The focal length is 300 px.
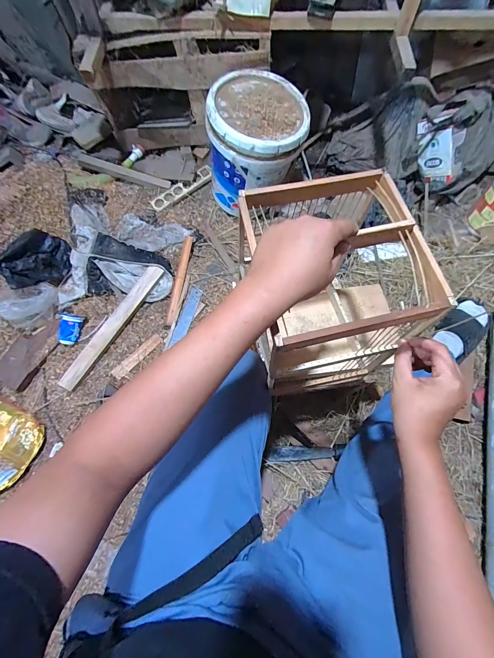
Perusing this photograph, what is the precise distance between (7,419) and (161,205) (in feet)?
2.853

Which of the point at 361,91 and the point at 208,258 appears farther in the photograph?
the point at 361,91

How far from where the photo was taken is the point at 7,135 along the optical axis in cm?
124.4

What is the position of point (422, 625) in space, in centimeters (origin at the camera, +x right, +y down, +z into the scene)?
(18.4, 31.1, 31.2)

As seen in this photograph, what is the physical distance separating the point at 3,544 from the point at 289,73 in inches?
70.43

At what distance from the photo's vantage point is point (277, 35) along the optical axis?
49.76 inches

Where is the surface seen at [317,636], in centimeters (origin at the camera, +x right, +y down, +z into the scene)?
(8.2, 35.9, 34.8)

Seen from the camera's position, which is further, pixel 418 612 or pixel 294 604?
pixel 294 604

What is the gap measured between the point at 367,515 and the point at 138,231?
3.431ft

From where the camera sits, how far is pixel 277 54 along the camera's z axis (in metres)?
1.307

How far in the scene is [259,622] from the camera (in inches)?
13.42

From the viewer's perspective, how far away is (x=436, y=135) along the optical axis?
104.7 cm

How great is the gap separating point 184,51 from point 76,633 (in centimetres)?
131.7

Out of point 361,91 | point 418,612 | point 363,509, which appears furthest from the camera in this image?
point 361,91

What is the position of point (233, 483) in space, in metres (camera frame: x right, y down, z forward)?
(-0.019, 0.221, 0.426)

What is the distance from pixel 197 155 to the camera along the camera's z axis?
47.20 inches

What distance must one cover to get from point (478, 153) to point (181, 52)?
1.061 m

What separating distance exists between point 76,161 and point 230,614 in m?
1.488

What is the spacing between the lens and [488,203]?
39.85 inches

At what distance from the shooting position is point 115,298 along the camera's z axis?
0.968 metres

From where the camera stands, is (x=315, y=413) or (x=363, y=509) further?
(x=315, y=413)

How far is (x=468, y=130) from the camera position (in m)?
1.029

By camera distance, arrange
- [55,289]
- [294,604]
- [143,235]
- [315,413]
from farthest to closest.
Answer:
[143,235]
[55,289]
[315,413]
[294,604]
